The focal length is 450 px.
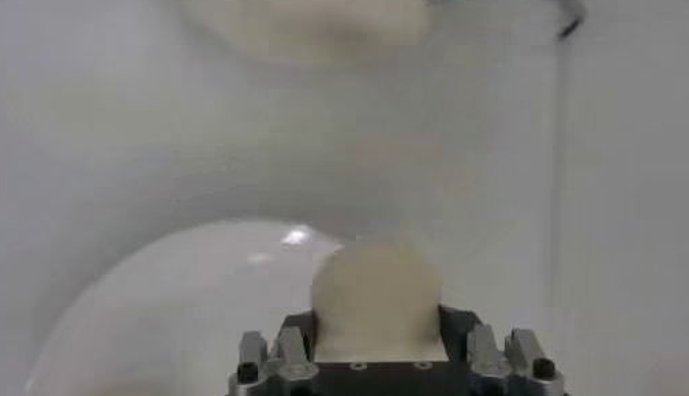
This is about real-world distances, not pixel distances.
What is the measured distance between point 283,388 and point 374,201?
0.935 feet

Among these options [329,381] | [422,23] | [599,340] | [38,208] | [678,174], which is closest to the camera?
[329,381]

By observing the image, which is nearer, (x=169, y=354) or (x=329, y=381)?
(x=329, y=381)

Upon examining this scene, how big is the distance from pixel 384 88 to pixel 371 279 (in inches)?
10.11

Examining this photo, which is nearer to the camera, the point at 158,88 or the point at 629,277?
the point at 158,88

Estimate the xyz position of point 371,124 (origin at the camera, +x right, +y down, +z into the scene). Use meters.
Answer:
(0.026, -0.068, 0.427)

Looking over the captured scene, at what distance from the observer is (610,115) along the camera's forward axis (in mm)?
516

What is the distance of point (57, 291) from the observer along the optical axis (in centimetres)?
34.1

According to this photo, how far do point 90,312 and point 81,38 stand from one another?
0.21 metres

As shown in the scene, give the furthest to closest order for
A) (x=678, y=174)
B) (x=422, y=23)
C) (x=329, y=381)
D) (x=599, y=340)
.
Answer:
1. (x=678, y=174)
2. (x=599, y=340)
3. (x=422, y=23)
4. (x=329, y=381)

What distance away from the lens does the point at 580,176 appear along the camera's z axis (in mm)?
497

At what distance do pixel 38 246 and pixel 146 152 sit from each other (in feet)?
0.34

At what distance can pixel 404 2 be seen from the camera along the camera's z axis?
0.733ft

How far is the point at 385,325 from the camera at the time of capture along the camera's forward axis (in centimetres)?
21.0

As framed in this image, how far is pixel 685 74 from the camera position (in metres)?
0.56

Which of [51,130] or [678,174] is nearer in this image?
[51,130]

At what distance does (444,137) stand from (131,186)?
287 mm

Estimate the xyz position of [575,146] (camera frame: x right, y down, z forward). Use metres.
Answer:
(0.259, -0.057, 0.496)

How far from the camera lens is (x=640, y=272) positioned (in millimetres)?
513

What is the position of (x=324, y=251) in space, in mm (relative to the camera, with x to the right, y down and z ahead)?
(-17, 46, 386)

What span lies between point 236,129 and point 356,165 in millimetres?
112

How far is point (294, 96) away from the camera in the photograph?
1.336 ft

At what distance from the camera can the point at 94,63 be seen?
36.1cm
